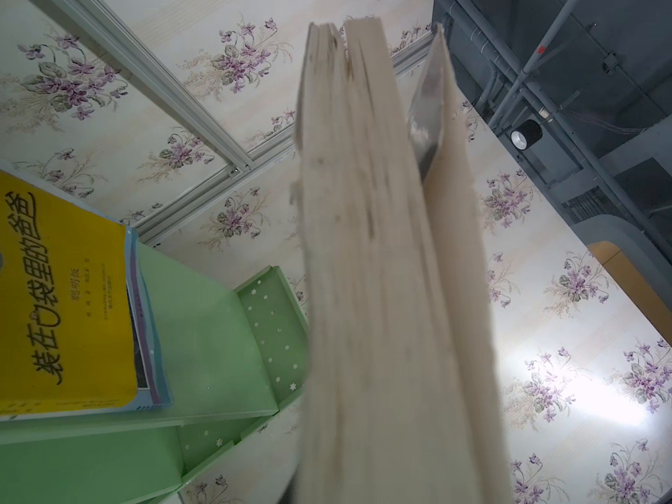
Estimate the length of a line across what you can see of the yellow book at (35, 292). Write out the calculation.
Actual span ~ 14.5 cm
Edges: (35, 187), (35, 413)
Span in pixels = 413 - 187 = 226 px
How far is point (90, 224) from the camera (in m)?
0.255
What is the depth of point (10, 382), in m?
0.158
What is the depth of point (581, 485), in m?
0.618
